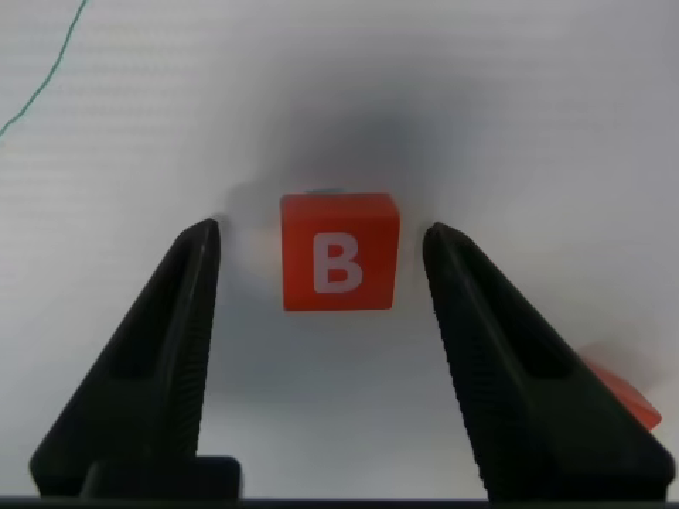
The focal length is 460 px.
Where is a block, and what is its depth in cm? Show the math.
Position in the image: (338, 226)
Edge pixels: (340, 194), (340, 310)
Span in the image = 310 - 194 = 116 px
Physical span ≈ 3.1 cm
Depth = focal length * physical span / span in the image = 460 * 3.1 / 116 = 12.3 cm
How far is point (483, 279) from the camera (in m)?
0.10
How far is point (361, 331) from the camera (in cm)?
14.8
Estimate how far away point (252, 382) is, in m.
0.16
